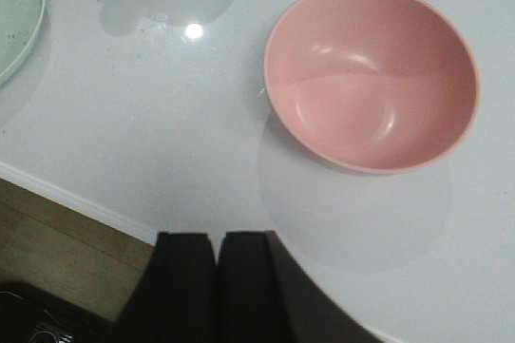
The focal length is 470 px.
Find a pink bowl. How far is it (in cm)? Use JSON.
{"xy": [370, 75], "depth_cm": 34.0}
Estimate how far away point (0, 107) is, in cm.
34.1
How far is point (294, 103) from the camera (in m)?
0.34
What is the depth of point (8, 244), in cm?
108.4
